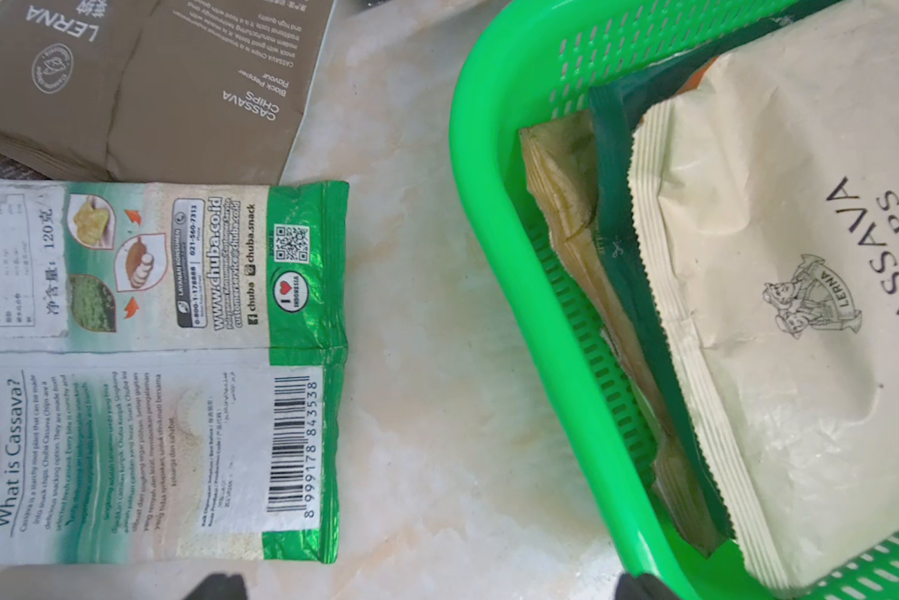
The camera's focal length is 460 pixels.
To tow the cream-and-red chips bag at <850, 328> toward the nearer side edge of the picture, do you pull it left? no
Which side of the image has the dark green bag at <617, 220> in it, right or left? right
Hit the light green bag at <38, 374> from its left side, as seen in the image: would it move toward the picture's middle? yes
